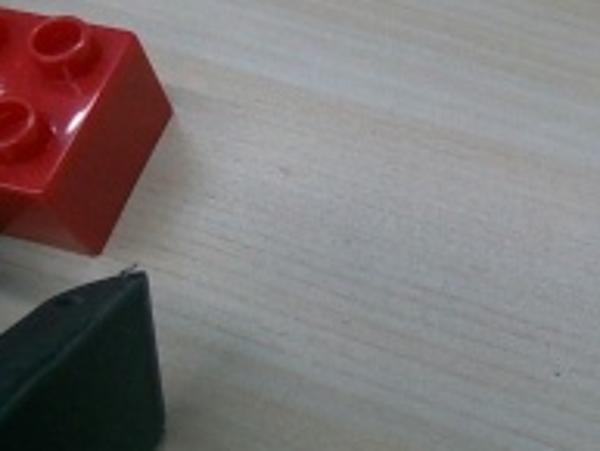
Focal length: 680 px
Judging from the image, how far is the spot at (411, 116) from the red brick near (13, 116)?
6.3 cm

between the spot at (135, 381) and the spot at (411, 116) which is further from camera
the spot at (411, 116)

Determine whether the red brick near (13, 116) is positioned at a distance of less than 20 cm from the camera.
yes

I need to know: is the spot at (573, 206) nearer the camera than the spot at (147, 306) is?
no

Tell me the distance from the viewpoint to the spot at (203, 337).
10.7 cm

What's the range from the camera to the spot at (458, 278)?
10.5 cm

